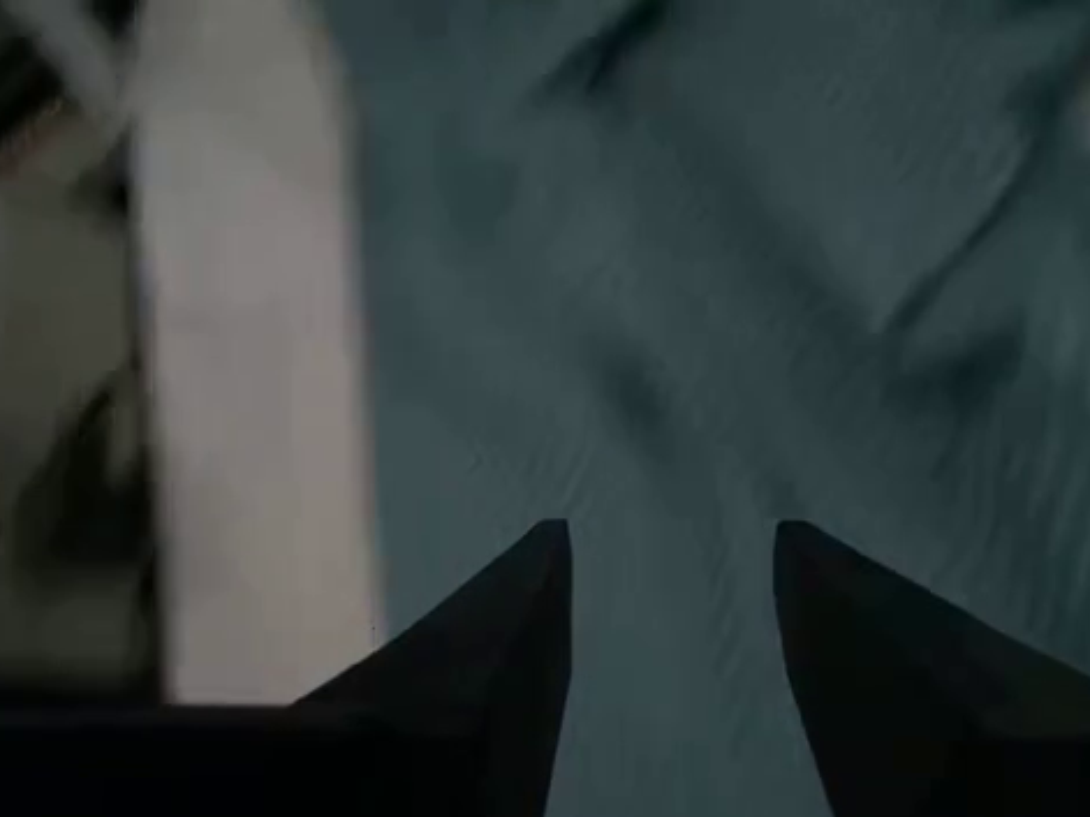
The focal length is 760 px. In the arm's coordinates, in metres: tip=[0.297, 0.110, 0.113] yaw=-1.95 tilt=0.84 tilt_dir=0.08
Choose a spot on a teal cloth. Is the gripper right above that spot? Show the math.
Teal cloth: pixel (774, 288)
Spot straight below the gripper: (829, 626)
Error right in the picture ≈ -0.007 m
Error up in the picture ≈ 0.109 m
Picture right, in the arm's axes = (cos(yaw), sin(yaw)) = (cos(-1.95), sin(-1.95)) = (-0.370, -0.929)
Picture up, in the arm's axes = (-sin(yaw), cos(yaw)) = (0.929, -0.370)
Move = error right * picture right + error up * picture up = -0.007 * (-0.370, -0.929) + 0.109 * (0.929, -0.370) = (0.104, -0.034) m
Target = tip + move = (0.297, 0.110) + (0.104, -0.034) = (0.401, 0.076) m
Distance to move = sqrt(0.104^2 + (-0.034)^2) = 0.109 m
Lined up (within 0.02 m)? 0.109 >= 0.02, so no
